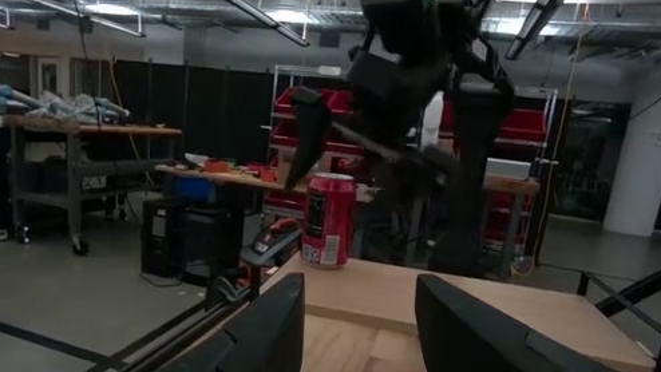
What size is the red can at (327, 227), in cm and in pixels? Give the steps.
Actual size ≈ 11.9 cm
Edges: (322, 265), (334, 175)
Apparent size = √((334 − 322)² + (265 − 175)²) = 91 px
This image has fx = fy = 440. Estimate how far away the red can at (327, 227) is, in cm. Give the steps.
Depth = focal length × actual size / apparent size = 440 × 11.9 / 91 = 57.5 cm
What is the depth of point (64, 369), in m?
1.91
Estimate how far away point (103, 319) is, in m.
2.41
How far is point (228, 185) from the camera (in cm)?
330.3
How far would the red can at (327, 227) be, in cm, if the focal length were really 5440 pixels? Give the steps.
Depth = focal length × actual size / apparent size = 5440 × 11.9 / 91 = 711.4 cm
